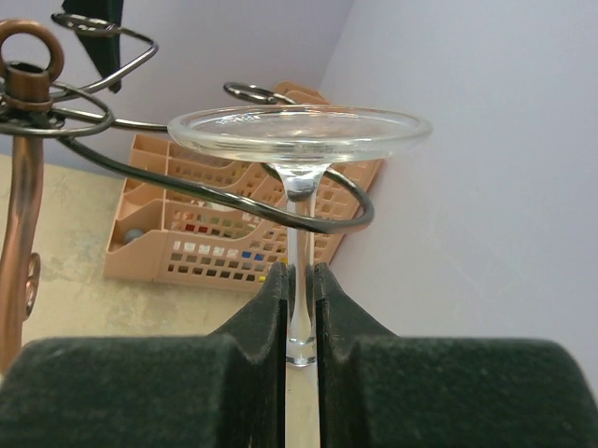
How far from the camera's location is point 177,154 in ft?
2.433

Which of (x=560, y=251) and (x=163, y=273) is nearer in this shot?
(x=560, y=251)

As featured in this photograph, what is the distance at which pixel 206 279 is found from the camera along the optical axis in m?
0.547

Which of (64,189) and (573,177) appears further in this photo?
(64,189)

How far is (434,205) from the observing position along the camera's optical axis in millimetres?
418

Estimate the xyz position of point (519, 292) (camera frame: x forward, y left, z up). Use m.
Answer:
(0.307, -0.181, -0.054)

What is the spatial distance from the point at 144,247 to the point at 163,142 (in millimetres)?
317

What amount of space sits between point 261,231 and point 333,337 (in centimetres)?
46.0

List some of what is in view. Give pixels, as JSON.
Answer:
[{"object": "inverted clear wine glass", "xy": [299, 135]}]

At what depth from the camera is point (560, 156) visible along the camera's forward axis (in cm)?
29.9

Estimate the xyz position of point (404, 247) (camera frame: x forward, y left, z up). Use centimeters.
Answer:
(45.0, -12.1, -2.3)

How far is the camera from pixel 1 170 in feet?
1.985

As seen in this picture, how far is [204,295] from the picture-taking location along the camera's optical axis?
54.0cm

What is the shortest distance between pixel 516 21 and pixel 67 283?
0.595 metres

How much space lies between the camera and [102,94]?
0.670 metres

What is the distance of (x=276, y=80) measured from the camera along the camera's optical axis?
73.5 centimetres

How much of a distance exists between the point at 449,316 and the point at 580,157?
18.1cm

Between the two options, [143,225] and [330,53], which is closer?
[143,225]
